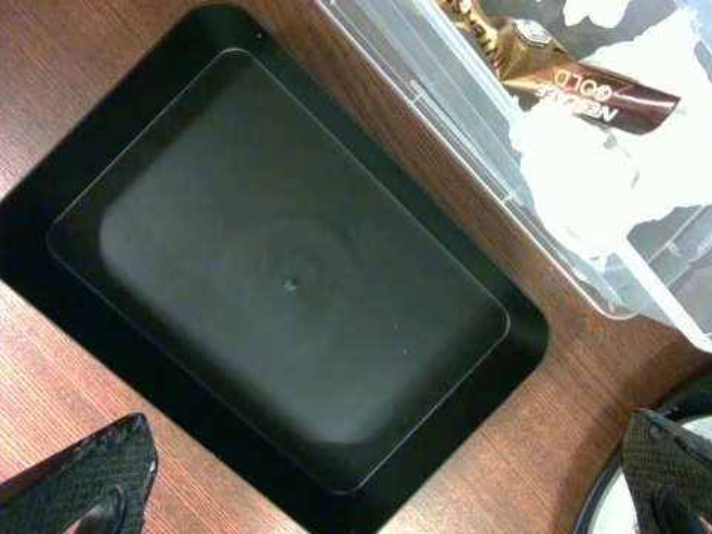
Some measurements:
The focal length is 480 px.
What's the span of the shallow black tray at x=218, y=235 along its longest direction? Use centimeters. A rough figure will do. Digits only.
28

